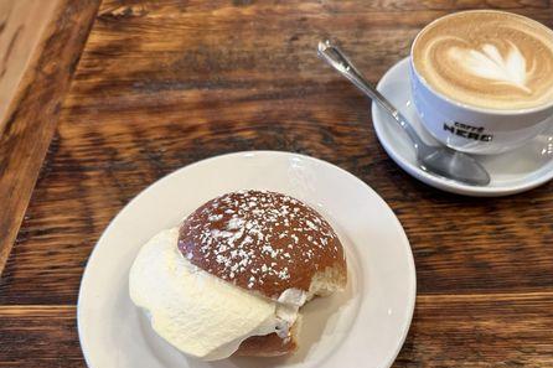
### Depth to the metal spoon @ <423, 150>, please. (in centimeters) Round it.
About 55 cm from the camera.

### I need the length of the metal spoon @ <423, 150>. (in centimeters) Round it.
About 14 cm, I think.

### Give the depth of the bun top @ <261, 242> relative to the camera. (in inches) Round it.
That's 18 in.

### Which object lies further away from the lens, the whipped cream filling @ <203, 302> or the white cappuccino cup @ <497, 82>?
The white cappuccino cup is deeper.

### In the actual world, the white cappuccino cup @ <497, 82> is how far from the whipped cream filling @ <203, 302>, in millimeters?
The distance is about 234 mm.

